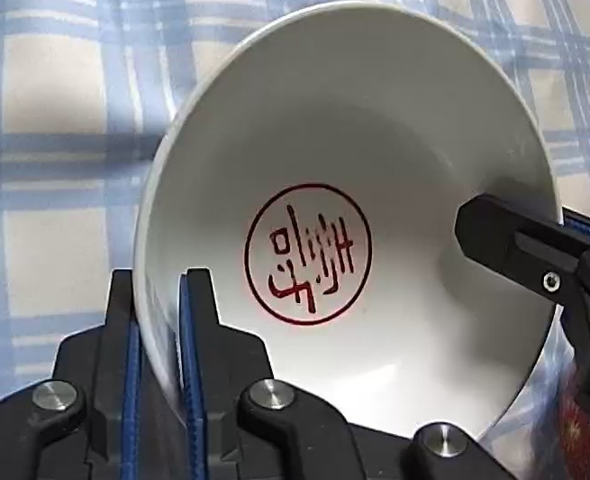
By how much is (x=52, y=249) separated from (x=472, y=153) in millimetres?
121

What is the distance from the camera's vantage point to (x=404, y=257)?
0.17m

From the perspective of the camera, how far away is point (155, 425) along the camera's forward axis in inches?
5.81

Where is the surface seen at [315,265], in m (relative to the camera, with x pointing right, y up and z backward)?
(0.006, -0.008, -0.164)

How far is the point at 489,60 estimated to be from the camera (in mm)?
136

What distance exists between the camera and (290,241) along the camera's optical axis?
0.16 meters

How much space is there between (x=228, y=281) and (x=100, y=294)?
1.39 inches

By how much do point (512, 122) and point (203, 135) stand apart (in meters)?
0.09

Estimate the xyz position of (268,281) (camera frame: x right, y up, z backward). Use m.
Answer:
(-0.007, -0.012, -0.158)

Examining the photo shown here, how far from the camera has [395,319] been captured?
0.17 metres

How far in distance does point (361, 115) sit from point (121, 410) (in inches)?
4.23

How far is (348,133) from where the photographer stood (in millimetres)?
158

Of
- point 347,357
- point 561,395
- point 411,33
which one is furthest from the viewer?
point 561,395

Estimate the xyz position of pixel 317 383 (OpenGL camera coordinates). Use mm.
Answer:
(8, -42, -158)

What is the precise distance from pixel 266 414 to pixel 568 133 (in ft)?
0.74

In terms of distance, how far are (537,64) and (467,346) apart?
0.15m

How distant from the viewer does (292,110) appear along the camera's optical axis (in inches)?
5.73

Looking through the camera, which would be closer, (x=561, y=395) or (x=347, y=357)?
(x=347, y=357)

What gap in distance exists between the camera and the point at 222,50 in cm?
16.5

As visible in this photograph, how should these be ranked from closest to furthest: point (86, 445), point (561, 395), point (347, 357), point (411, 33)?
point (86, 445) → point (411, 33) → point (347, 357) → point (561, 395)

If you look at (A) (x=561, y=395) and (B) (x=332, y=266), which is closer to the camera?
(B) (x=332, y=266)

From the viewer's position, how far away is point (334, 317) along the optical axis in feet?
0.54

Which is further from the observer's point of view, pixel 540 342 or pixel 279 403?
pixel 540 342
